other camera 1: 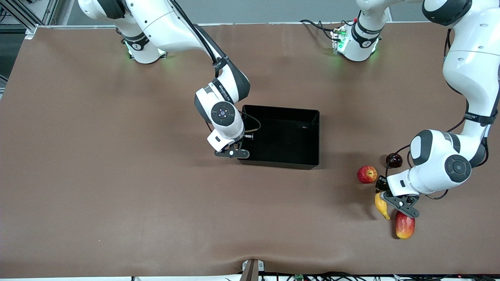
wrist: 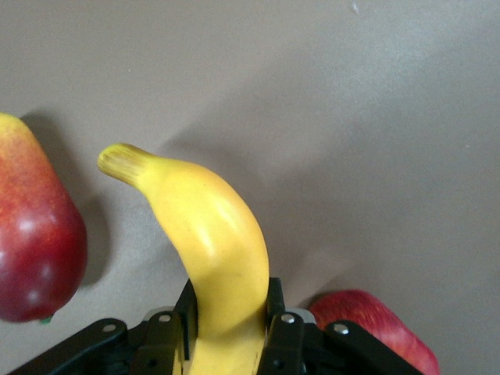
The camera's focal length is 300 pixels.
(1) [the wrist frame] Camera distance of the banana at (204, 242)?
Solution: 12.9 cm
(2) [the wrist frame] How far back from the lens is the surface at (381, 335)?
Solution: 15.6 cm
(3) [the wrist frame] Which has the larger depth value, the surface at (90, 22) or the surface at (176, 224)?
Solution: the surface at (90, 22)
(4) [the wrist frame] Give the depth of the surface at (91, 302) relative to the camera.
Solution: 20.8 cm
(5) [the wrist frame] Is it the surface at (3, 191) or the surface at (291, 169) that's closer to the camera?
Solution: the surface at (3, 191)
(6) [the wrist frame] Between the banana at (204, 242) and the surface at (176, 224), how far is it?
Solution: 1.5 cm
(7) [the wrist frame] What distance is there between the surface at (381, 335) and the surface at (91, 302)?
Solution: 18.6 cm
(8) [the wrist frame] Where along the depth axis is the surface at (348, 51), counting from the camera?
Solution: 20.5 cm
